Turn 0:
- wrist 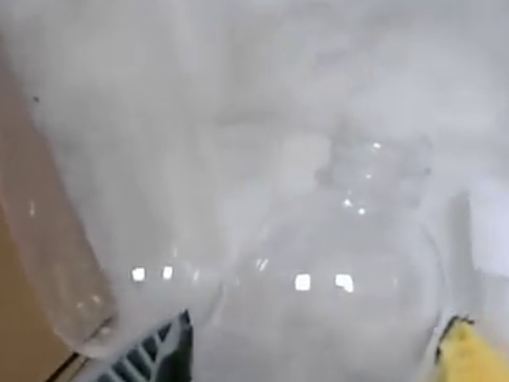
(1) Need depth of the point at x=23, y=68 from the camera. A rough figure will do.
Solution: Roughly 6 inches
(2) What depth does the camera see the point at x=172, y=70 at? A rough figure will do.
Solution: Roughly 5 inches
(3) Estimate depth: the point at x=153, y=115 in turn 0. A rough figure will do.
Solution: Roughly 6 inches
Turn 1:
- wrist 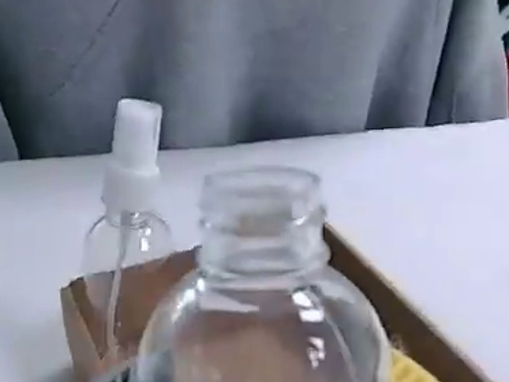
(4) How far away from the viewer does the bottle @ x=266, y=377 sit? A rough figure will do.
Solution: Roughly 3 inches
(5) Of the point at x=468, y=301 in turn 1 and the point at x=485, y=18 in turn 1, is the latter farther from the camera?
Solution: Yes
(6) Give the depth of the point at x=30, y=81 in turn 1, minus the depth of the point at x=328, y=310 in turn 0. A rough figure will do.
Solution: 14 inches
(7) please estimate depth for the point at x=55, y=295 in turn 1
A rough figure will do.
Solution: Roughly 14 inches
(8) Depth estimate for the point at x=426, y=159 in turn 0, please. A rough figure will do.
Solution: Roughly 5 inches
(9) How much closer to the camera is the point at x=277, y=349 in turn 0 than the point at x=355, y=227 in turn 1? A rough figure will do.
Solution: 11 inches
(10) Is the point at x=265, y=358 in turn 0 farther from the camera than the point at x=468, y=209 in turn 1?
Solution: No
